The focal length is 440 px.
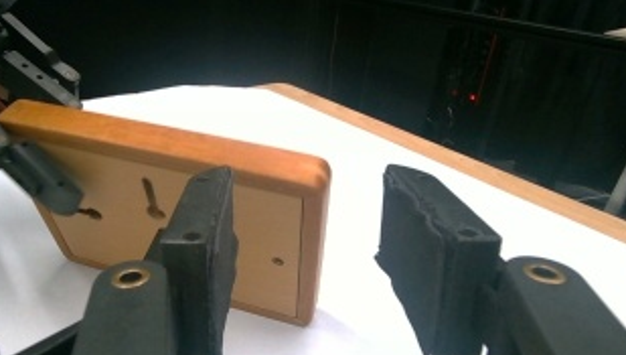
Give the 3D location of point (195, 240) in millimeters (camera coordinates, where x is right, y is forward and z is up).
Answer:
(-19, 70, -10)

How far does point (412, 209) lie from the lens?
0.086 meters

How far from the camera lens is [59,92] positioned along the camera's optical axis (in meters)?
0.238

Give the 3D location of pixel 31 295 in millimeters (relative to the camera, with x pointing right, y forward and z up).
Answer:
(-172, 254, -72)

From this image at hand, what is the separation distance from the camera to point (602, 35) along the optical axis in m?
0.964

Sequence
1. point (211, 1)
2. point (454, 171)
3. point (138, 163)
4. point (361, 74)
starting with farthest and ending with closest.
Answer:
point (361, 74), point (211, 1), point (454, 171), point (138, 163)

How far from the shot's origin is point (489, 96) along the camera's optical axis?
175.3 centimetres

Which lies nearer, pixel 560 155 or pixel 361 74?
pixel 361 74

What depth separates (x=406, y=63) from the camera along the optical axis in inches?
57.63

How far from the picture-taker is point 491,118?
1.760 metres

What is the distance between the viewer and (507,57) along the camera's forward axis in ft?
5.470

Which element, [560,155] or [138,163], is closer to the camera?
[138,163]

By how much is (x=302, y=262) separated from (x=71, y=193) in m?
0.120

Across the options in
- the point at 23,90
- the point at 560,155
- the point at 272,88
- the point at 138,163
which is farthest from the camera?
the point at 560,155

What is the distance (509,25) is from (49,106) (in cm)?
108.0

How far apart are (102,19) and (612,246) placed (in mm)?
996

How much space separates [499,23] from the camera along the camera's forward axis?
1073 millimetres

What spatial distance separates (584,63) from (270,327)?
1748 millimetres

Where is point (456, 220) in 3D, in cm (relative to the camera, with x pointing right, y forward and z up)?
(2.4, 7.8, -0.7)

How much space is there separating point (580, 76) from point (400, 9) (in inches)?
32.47

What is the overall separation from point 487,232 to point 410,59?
4.785 feet

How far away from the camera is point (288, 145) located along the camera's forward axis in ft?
1.625

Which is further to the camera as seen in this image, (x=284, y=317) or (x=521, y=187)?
(x=521, y=187)
